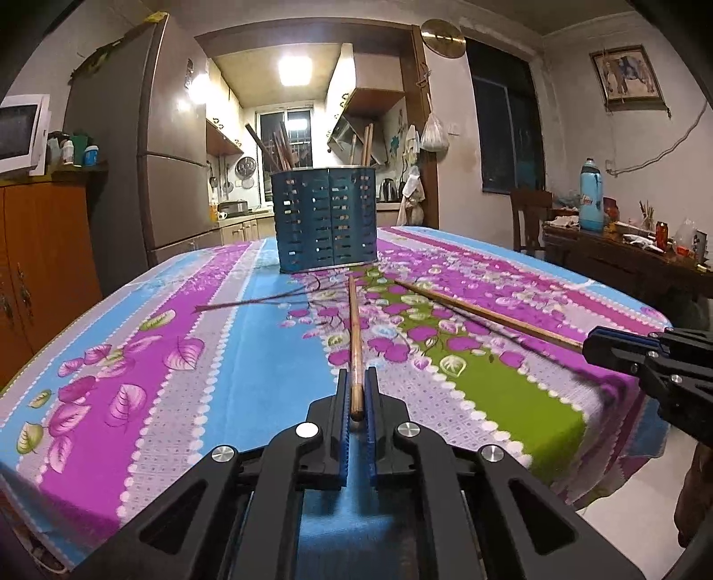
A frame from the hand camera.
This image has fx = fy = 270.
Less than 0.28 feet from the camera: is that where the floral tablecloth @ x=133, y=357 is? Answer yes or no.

no

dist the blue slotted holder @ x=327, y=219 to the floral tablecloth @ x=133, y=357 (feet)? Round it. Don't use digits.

one foot

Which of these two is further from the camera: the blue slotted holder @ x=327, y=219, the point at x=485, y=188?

the point at x=485, y=188

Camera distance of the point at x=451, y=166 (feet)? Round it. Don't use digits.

five feet

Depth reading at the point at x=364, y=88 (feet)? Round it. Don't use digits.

five feet

